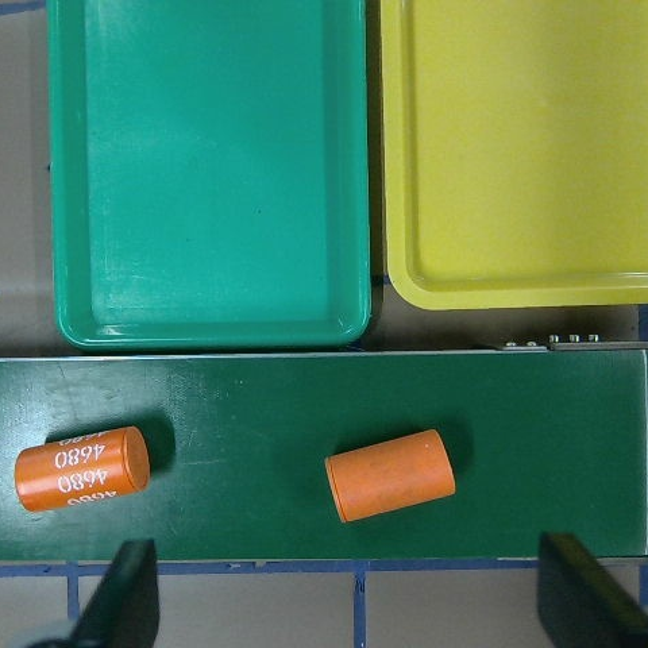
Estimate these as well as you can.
- the orange cylinder at pixel <407, 471> camera range: 43 centimeters
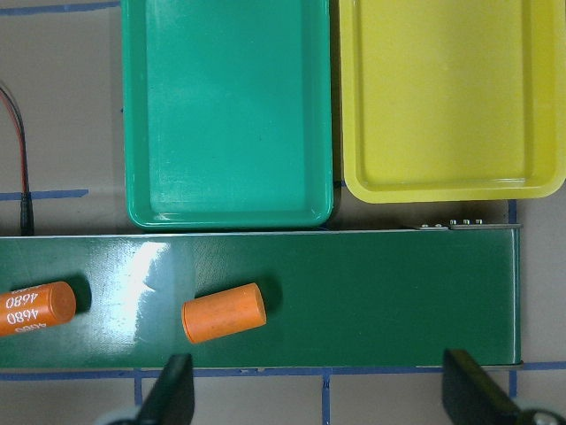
- the orange cylinder at pixel <234, 310> camera range: 44 centimeters
